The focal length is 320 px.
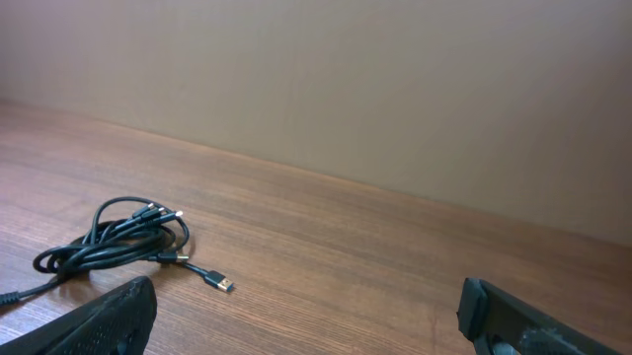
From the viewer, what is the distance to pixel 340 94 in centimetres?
58.2

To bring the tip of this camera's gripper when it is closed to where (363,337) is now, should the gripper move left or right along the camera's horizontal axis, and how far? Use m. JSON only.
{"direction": "right", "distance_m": 0.049}

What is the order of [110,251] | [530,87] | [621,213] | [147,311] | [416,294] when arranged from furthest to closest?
[621,213] > [530,87] > [416,294] > [110,251] > [147,311]

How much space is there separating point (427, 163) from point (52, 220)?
0.575m

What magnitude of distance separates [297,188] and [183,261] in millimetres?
253

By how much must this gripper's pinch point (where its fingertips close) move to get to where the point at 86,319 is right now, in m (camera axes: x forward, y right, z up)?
(-0.028, -0.048, 0.005)

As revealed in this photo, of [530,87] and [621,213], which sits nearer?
[530,87]

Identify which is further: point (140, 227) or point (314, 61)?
point (314, 61)

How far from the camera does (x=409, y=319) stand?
1.098 feet

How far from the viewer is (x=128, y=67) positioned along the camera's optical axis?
0.675 m

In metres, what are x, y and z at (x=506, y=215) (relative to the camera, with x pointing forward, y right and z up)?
(0.585, 0.355, -0.071)

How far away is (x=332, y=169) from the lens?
643 millimetres

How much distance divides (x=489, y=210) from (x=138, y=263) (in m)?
0.573

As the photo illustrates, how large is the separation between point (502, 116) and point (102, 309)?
0.594 meters

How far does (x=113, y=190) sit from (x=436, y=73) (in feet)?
1.785

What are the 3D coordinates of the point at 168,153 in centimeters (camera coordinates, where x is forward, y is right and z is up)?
(63.0, -28.5, 4.6)

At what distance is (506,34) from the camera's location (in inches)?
18.95

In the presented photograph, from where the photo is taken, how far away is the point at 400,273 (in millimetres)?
400

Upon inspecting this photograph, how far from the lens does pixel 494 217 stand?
22.56 inches

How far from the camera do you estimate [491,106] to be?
525mm

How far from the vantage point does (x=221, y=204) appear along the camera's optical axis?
1.600ft

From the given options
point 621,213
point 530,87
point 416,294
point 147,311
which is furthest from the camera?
point 621,213

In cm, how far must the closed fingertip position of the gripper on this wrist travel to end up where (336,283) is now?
28.9

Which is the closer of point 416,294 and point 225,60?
point 416,294

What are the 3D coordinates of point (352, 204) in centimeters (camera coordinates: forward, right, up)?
(54.4, 6.6, -4.7)

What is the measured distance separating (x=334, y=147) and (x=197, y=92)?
0.305m

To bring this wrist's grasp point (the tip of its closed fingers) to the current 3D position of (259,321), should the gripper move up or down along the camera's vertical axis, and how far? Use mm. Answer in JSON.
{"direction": "down", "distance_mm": 105}
